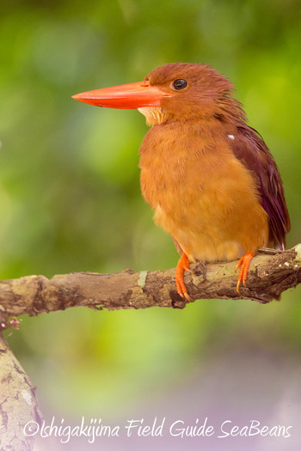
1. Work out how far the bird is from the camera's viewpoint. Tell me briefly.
About 47.5 centimetres from the camera.
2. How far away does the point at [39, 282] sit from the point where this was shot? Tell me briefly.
Approximately 48.9 centimetres.
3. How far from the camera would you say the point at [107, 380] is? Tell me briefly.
51.6 centimetres or so.
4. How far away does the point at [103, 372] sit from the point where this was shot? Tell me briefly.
Maybe 51.7 centimetres.
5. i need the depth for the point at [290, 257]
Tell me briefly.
Around 42.2 centimetres.
